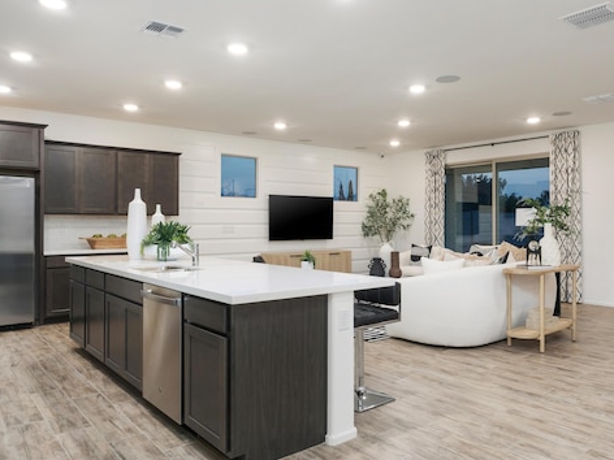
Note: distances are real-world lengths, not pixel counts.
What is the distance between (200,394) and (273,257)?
18.7 feet

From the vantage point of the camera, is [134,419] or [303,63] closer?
[134,419]

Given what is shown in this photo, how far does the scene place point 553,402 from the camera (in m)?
3.29

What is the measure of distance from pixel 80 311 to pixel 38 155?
7.99 feet

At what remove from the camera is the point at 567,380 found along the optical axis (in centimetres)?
375

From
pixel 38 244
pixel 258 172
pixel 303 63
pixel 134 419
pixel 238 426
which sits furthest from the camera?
pixel 258 172

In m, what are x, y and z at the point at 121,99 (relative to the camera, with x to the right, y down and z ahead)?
(-2.20, -1.56, 5.93)

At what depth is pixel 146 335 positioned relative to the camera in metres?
3.21

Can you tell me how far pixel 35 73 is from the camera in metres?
4.95

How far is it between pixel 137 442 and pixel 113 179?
471cm

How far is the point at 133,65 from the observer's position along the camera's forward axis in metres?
4.66

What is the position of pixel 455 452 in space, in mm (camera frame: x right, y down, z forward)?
(810, 1210, 2597)

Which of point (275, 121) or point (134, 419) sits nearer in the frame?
point (134, 419)

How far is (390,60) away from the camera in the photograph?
4.39 meters

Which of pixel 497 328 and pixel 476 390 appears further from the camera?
pixel 497 328

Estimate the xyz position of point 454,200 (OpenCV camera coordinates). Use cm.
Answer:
(286, -57, 921)

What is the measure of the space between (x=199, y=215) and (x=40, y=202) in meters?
2.34

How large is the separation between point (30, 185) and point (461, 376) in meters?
5.27

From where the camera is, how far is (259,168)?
340 inches

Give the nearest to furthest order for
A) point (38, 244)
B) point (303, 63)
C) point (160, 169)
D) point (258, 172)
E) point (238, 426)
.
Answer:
point (238, 426), point (303, 63), point (38, 244), point (160, 169), point (258, 172)

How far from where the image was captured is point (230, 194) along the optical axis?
835cm

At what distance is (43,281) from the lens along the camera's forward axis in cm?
615

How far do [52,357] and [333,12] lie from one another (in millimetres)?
3910
